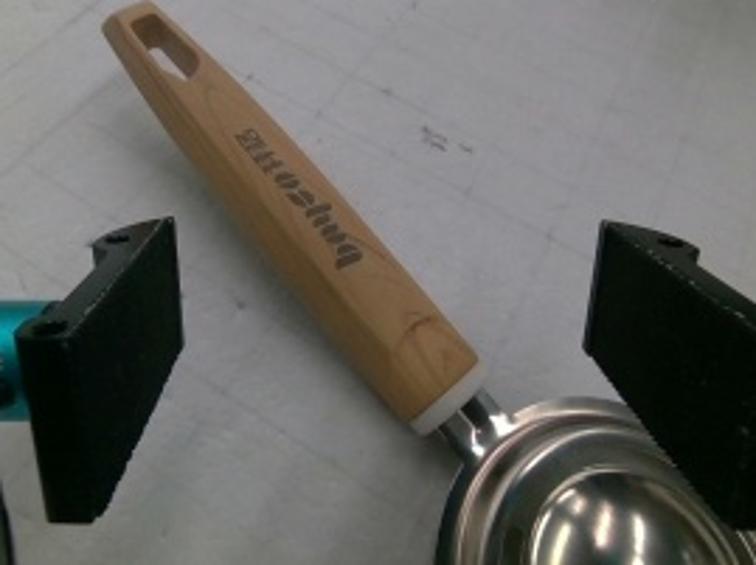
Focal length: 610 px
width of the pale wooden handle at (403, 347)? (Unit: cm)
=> 2.1 cm
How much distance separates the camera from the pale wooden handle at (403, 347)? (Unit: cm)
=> 12.0 cm
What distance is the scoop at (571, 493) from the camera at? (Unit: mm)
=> 118 mm
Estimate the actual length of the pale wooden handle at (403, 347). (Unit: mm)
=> 119 mm
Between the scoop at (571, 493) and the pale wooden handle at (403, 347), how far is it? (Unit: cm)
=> 4.3 cm
